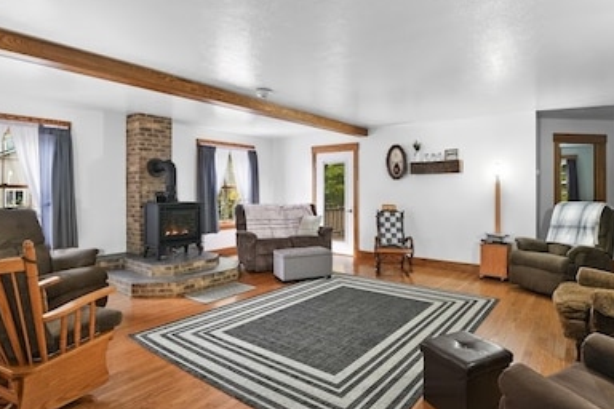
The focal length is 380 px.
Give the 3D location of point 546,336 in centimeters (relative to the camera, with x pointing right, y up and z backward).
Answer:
(216, -117, -325)

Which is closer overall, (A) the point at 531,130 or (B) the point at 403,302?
(B) the point at 403,302

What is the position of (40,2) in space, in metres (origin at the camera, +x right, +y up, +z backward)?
(-1.55, 1.20, -2.33)

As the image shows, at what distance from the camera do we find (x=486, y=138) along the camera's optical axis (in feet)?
18.4

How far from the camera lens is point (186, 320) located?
3950 millimetres

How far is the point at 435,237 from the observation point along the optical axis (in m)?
6.23

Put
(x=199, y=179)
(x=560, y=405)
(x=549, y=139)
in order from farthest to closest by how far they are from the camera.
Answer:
(x=199, y=179), (x=549, y=139), (x=560, y=405)

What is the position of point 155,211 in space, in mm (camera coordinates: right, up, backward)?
(-2135, -81, -5697)

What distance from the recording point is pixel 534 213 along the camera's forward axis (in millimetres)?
5207

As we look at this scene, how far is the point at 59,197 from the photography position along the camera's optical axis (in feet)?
17.8

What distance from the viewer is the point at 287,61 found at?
3.28 m

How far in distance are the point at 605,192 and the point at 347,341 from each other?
5205 millimetres

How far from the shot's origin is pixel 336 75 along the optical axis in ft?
12.0

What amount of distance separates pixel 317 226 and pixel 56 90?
3873 mm

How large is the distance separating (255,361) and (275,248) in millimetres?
3058

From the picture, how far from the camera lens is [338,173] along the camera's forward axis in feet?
25.0

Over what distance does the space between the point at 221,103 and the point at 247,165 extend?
12.0 feet

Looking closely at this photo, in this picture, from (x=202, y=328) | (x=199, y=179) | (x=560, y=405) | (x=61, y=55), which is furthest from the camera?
(x=199, y=179)

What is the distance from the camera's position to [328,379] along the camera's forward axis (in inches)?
104

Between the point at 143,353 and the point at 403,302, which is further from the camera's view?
the point at 403,302

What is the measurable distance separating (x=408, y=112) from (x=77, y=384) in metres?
4.82

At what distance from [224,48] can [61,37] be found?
1135 mm

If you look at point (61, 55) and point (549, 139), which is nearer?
point (61, 55)
